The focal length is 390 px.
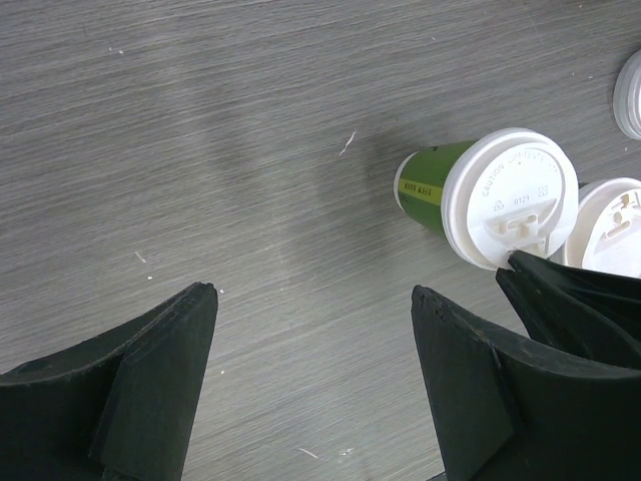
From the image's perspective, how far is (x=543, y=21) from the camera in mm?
350

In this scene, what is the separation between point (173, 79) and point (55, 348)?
0.219m

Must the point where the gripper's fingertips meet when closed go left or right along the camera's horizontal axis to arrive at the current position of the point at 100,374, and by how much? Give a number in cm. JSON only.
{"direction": "left", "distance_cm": 3.6}

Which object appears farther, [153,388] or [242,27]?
[242,27]

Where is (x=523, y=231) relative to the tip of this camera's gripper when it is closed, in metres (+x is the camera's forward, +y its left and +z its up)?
(0.096, -0.130, 0.025)

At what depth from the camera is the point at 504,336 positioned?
9.2 cm

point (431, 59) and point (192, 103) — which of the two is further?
point (431, 59)

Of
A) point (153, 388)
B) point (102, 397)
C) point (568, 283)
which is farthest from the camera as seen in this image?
point (568, 283)

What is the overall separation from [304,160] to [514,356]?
10.22 inches

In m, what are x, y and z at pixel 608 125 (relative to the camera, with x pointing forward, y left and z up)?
(0.395, -0.292, 0.119)

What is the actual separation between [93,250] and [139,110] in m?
0.107

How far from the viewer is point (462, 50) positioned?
334 millimetres

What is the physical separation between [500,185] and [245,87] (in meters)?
0.192

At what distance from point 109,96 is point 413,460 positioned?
441mm

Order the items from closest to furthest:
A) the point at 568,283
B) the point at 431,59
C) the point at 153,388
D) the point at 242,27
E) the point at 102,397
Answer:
the point at 102,397 < the point at 153,388 < the point at 568,283 < the point at 242,27 < the point at 431,59

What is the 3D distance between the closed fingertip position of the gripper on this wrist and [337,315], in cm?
21.2

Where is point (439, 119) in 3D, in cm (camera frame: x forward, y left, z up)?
(34.2, -10.3, 10.7)

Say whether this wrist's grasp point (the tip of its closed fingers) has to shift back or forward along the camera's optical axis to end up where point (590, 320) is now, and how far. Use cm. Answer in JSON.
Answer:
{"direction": "forward", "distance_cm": 3.3}

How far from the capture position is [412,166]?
0.997 ft

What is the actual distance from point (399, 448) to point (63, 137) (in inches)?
16.23

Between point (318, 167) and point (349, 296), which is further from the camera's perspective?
point (349, 296)

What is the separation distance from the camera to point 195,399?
0.124 metres

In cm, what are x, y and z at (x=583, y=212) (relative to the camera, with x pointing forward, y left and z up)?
(26.2, -17.6, 2.0)

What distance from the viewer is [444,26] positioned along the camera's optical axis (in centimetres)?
32.5

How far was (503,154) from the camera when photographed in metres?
0.229

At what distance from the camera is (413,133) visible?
33.8 centimetres

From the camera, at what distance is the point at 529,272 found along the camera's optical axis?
225 millimetres
